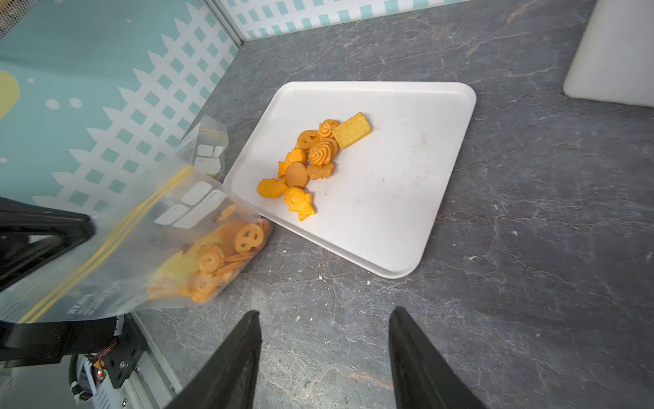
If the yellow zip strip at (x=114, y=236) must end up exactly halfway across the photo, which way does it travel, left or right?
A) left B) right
B)

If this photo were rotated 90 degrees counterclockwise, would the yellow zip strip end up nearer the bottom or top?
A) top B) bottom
B)

